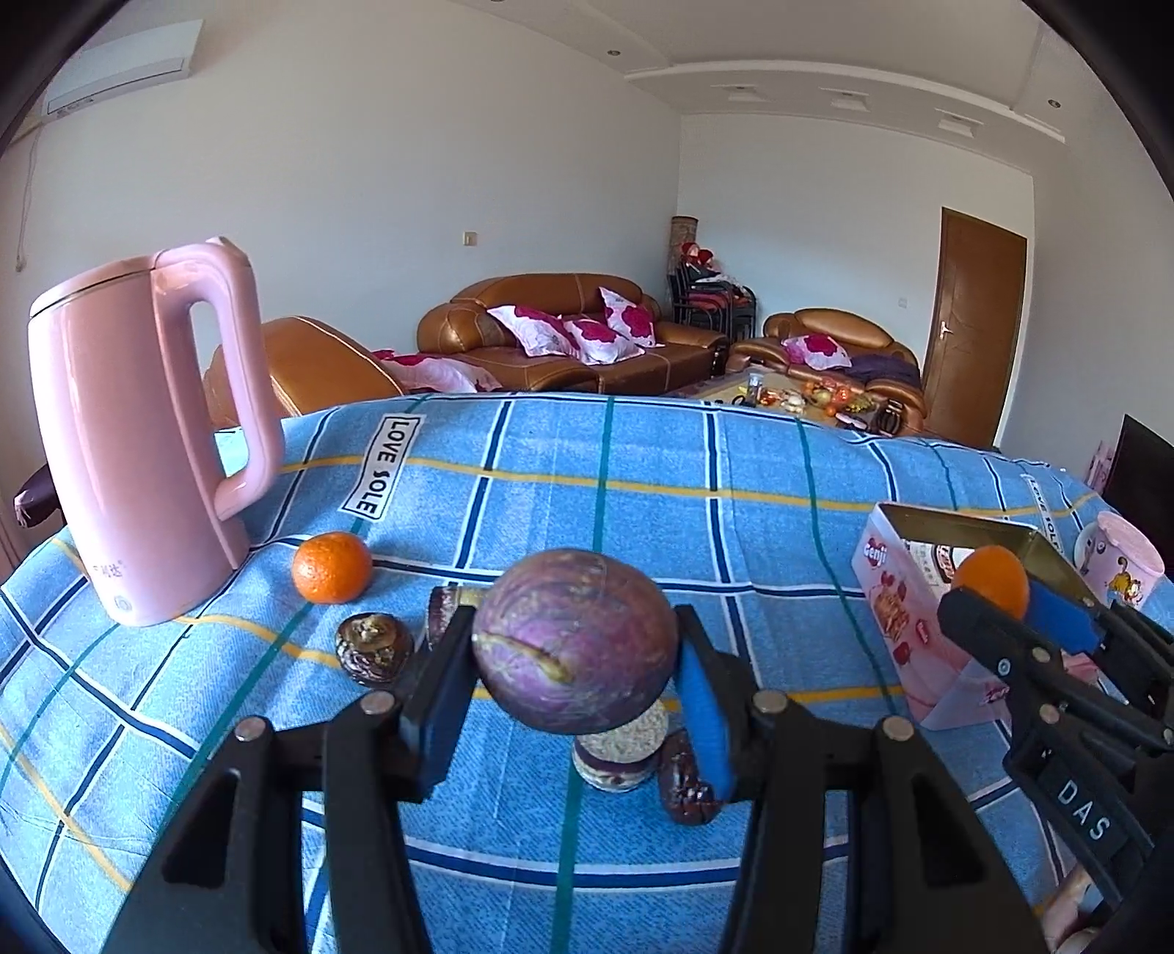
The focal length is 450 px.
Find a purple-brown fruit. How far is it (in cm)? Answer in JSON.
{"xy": [572, 630], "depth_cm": 8.7}
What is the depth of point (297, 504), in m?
0.289
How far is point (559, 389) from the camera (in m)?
1.946
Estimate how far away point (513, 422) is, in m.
0.331
